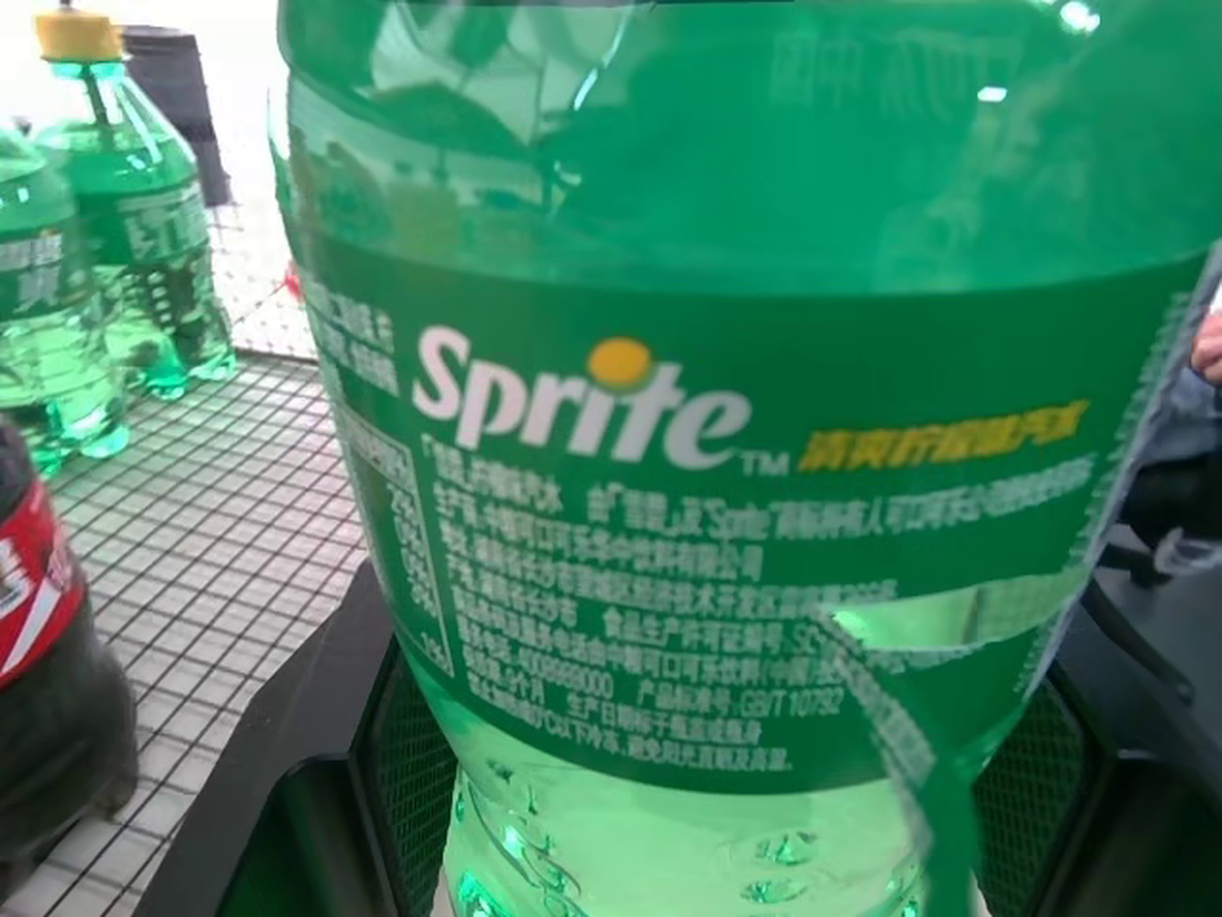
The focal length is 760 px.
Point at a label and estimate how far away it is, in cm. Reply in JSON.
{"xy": [41, 577], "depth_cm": 15.9}
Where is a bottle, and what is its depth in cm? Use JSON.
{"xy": [62, 390], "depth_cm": 29.2}
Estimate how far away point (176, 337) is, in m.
0.355
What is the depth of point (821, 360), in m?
0.041
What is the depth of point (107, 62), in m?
0.306
